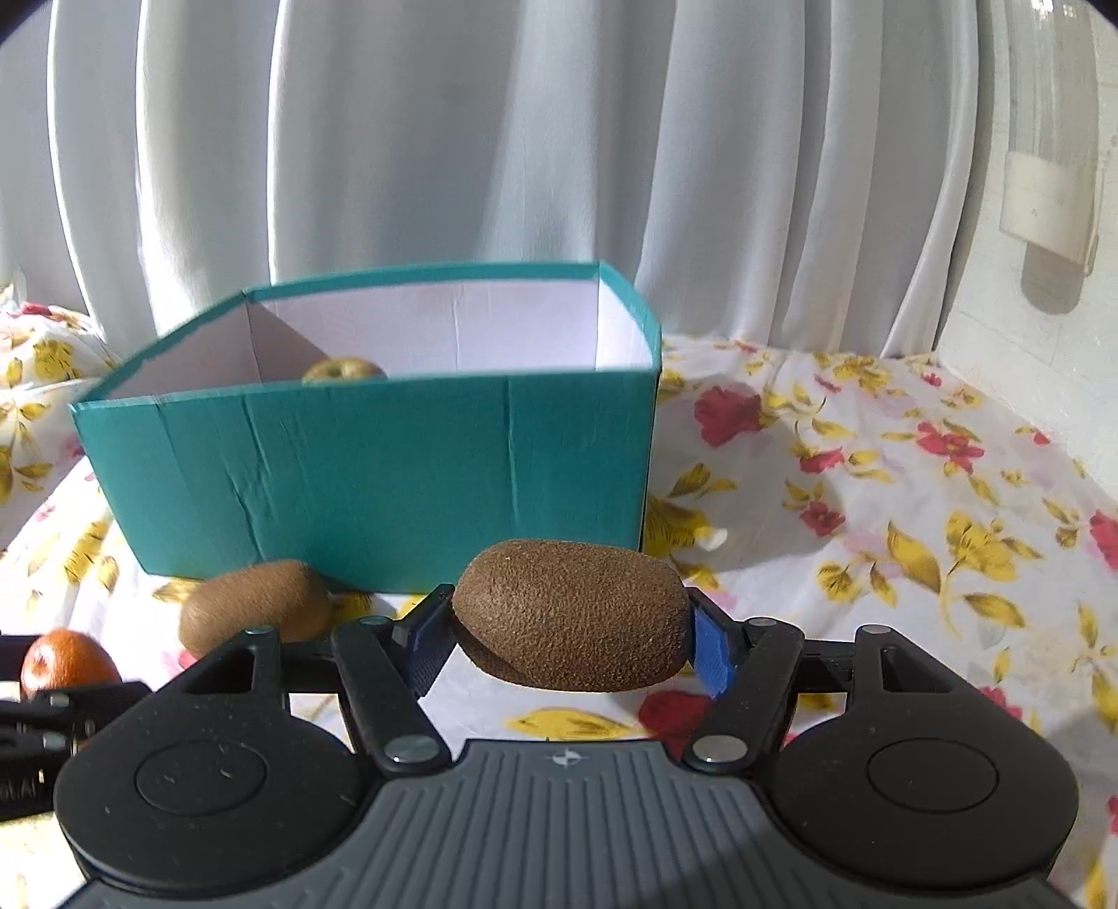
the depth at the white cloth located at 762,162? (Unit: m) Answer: The camera is 0.385 meters from the white cloth located at 762,162.
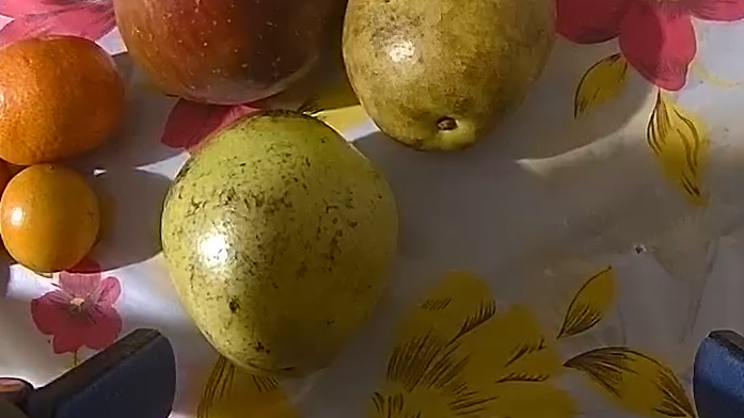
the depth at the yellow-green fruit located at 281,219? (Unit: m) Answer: The camera is 0.171 meters from the yellow-green fruit located at 281,219.
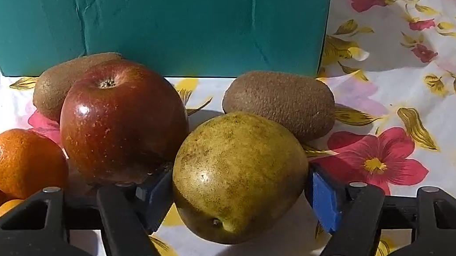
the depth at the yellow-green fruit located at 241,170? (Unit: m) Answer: The camera is 0.104 meters from the yellow-green fruit located at 241,170.
